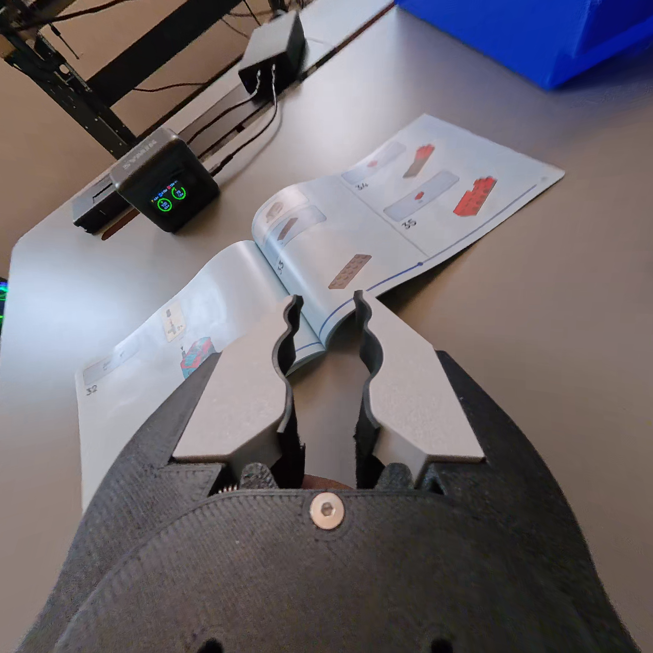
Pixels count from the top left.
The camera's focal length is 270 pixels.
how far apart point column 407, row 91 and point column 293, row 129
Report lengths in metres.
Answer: 0.118m
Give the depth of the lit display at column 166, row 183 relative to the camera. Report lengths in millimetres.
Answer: 256mm
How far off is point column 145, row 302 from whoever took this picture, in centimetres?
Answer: 25.7cm
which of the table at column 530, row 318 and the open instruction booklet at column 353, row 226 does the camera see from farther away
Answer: the open instruction booklet
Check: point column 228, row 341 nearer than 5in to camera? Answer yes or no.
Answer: no
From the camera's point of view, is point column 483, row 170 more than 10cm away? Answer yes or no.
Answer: yes
